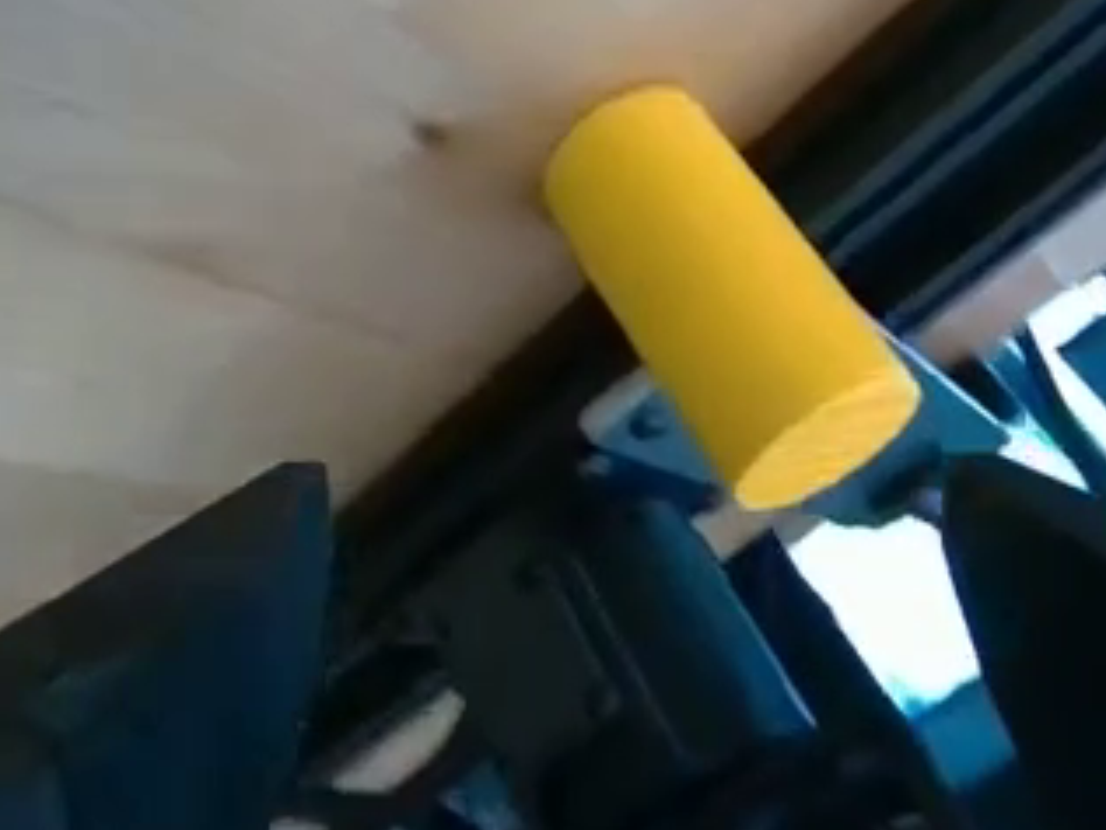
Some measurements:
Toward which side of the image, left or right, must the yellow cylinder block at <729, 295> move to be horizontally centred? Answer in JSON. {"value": "left"}
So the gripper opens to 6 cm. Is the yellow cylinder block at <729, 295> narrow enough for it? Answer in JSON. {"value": true}
